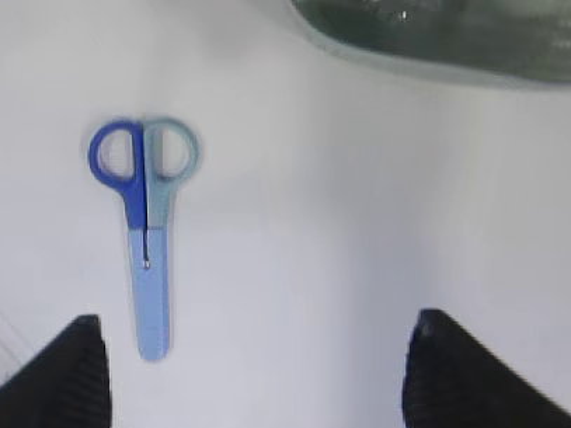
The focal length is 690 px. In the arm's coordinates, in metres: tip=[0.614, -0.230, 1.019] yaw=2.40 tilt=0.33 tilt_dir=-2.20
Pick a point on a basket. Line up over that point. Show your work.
Basket: pixel (371, 30)
Where the gripper would land: (264, 193)
Offset right in the image ~ 0.053 m
Offset up in the image ~ 0.080 m
Image right, in the arm's axes = (cos(yaw), sin(yaw)) = (cos(2.40), sin(2.40)) = (-0.737, 0.675)
Image up, in the arm's axes = (-sin(yaw), cos(yaw)) = (-0.675, -0.737)
Move = offset right * image right + offset up * image up = 0.053 * (-0.737, 0.675) + 0.080 * (-0.675, -0.737) = (-0.093, -0.023) m
Target = tip + move = (0.614, -0.230) + (-0.093, -0.023) = (0.521, -0.253) m
Distance to move = sqrt((-0.093)**2 + (-0.023)**2) = 0.096 m
Lined up already (within 0.02 m)? 0.096 >= 0.02, so no
